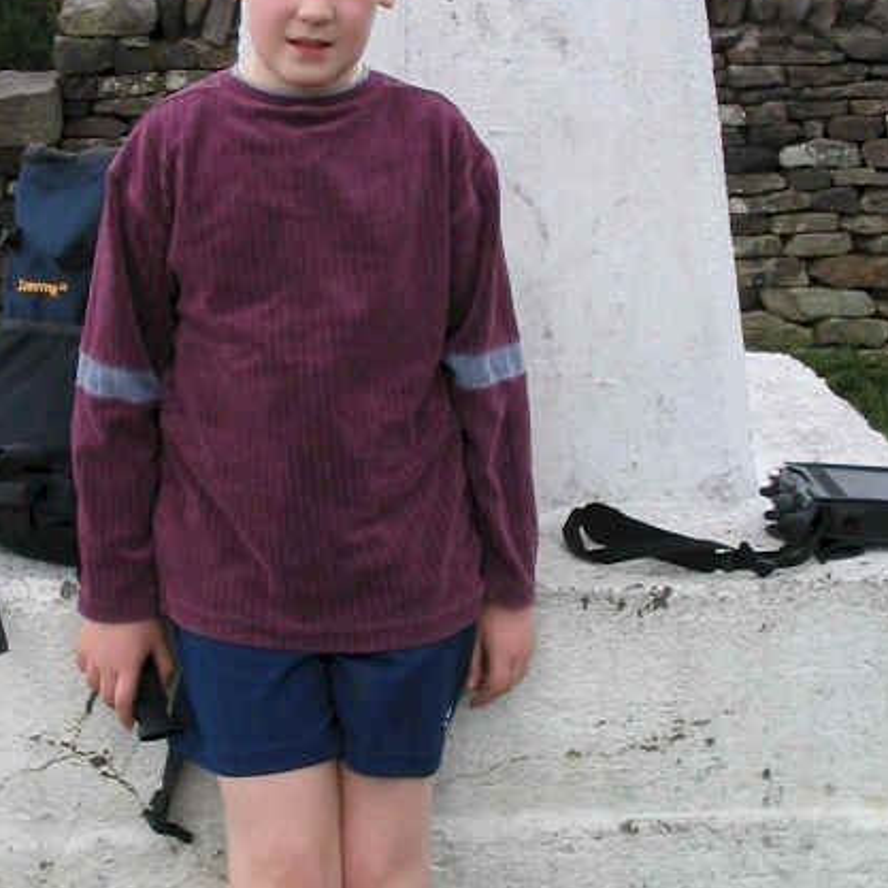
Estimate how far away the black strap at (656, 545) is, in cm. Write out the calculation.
Endpoints: (564, 521), (796, 568)
Real span ≈ 32.7 cm
Span in pixels = √((796 − 564)² + (568 − 521)²) = 237 px
Focal length ≈ 1670 px
Distance from the camera = focal length × real span / span in pixels = 1670 × 32.7 / 237 = 230.4 cm
